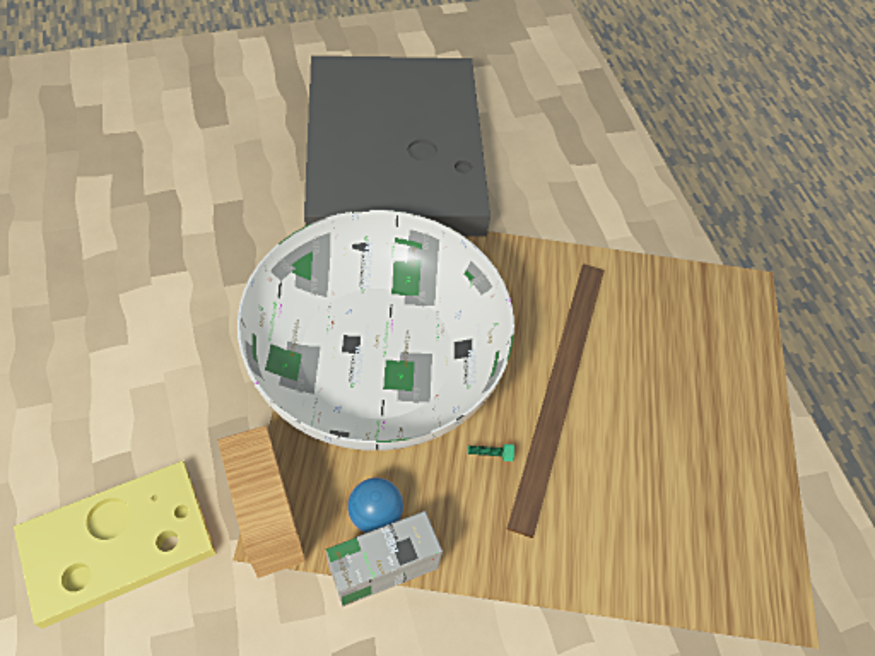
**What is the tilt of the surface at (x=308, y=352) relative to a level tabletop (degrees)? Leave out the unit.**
3

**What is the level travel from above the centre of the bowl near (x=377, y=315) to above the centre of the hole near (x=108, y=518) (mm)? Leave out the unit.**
234

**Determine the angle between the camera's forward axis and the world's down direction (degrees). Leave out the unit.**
32

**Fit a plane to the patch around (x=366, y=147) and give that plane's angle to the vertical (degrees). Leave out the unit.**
90

